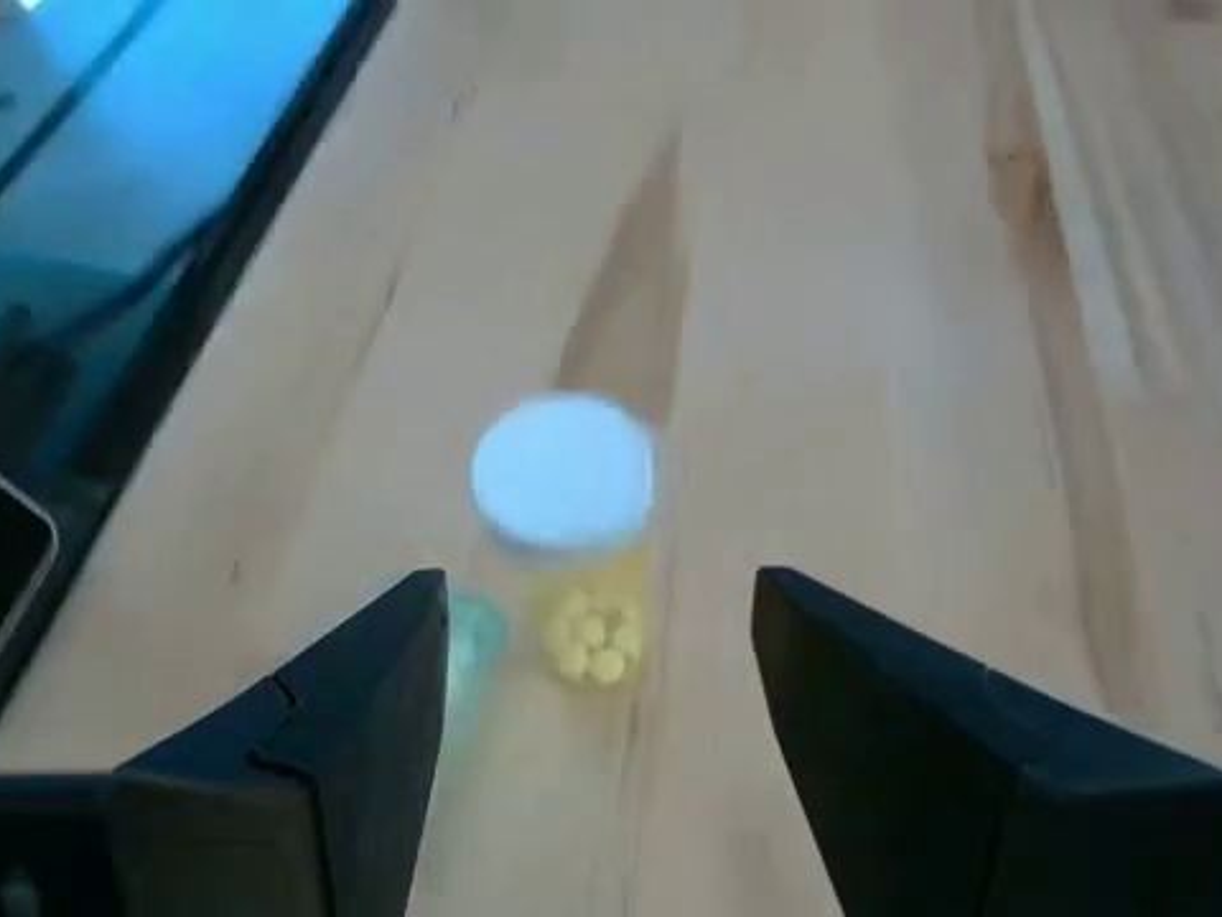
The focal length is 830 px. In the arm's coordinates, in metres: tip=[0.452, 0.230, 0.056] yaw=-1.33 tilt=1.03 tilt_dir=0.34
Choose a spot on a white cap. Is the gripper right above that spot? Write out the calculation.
White cap: pixel (561, 469)
Going straight down, the gripper lands at: (641, 746)
Error right in the image ≈ -0.006 m
Error up in the image ≈ 0.020 m
Image right, in the arm's axes = (cos(yaw), sin(yaw)) = (cos(-1.33), sin(-1.33)) = (0.238, -0.971)
Image up, in the arm's axes = (-sin(yaw), cos(yaw)) = (0.971, 0.238)
Move = error right * image right + error up * image up = -0.006 * (0.238, -0.971) + 0.020 * (0.971, 0.238) = (0.018, 0.011) m
New position = tip + move = (0.452, 0.230) + (0.018, 0.011) = (0.470, 0.241) m
Distance to move = sqrt(0.018^2 + 0.011^2) = 0.021 m
Lined up (within 0.02 m)? 0.021 >= 0.02, so no
